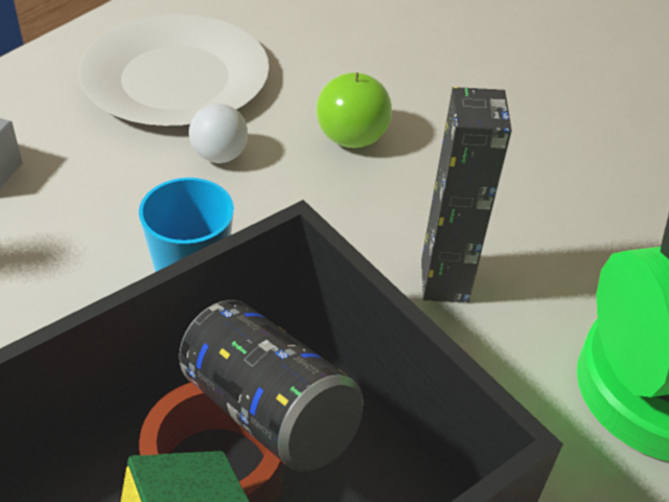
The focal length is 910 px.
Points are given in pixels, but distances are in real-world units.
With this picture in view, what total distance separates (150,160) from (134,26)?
0.214m

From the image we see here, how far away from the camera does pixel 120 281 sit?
30.57 inches

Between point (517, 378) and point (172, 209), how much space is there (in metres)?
0.306

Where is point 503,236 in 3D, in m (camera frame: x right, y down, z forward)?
(0.154, -0.013, 0.839)

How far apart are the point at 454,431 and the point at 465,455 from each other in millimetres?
19

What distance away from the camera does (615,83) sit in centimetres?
101.4

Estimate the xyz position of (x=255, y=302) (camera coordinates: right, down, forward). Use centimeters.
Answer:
(-6.2, 4.0, 70.9)

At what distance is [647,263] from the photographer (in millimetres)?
623

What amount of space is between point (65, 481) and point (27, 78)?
49.7cm

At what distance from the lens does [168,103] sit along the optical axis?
3.097ft

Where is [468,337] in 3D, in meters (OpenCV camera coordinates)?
(0.111, 0.071, 0.756)

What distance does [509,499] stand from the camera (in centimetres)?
55.1

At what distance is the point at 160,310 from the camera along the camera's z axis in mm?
637

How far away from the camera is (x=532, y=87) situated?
100.1 cm

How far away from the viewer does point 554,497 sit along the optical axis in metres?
0.660

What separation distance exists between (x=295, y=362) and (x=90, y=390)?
0.176 m

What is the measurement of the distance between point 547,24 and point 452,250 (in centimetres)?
47.1

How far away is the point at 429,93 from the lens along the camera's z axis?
0.984 meters
